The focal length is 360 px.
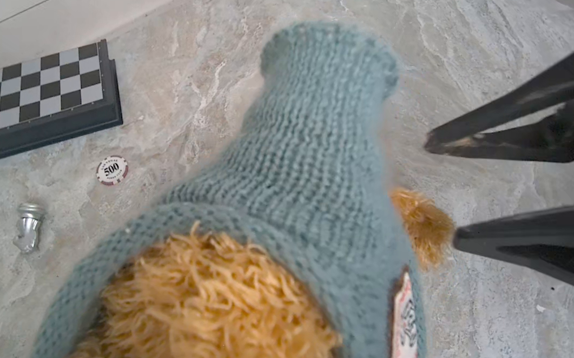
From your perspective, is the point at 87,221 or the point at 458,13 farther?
the point at 458,13

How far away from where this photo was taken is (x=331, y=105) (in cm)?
13.7

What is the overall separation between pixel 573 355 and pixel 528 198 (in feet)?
0.473

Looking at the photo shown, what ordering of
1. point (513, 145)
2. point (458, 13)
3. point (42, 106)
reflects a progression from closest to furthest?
point (513, 145) → point (42, 106) → point (458, 13)

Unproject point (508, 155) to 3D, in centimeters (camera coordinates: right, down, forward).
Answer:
(10.9, -1.1, 20.4)

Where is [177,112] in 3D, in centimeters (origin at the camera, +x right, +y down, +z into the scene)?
(-15.3, -8.4, 47.6)

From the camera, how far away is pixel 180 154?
44.4 cm

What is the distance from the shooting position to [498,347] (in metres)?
0.364

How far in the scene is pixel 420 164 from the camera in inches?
17.86

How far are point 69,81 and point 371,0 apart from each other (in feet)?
1.544

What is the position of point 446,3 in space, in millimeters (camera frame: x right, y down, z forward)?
(236, -250, 597)

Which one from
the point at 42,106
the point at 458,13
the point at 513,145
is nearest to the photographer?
the point at 513,145

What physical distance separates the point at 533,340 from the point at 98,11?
67.2cm

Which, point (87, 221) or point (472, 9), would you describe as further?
point (472, 9)

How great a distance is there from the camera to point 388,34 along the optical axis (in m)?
0.562

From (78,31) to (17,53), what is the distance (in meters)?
0.097

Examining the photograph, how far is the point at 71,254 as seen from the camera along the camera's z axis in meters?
0.373

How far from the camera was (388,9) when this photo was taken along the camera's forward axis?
587 mm

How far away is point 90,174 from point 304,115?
38.7 cm

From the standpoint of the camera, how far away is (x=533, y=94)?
0.566ft

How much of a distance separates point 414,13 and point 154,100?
0.410 metres

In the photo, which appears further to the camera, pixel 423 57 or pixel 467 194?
pixel 423 57

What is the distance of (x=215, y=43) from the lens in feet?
1.782
